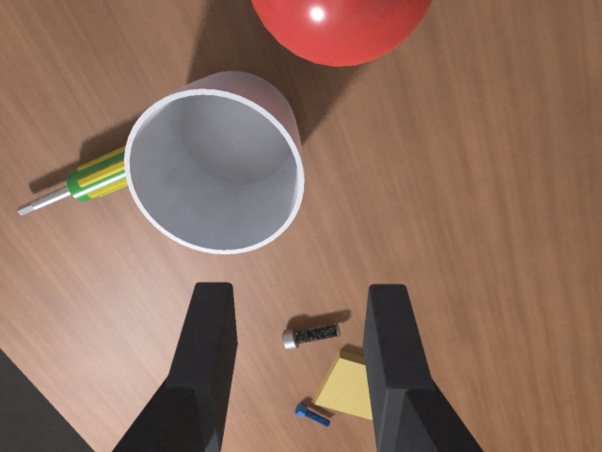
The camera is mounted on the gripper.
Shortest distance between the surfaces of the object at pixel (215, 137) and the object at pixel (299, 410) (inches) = 6.4
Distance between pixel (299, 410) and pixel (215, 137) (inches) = 7.6
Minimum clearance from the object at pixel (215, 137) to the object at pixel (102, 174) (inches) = 0.5
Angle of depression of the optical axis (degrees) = 59
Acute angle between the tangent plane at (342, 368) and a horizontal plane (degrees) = 0
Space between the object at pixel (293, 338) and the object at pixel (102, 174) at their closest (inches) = 4.7
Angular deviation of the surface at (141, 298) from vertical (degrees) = 90
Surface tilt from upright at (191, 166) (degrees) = 10
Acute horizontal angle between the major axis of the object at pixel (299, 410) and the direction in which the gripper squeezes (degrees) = 34
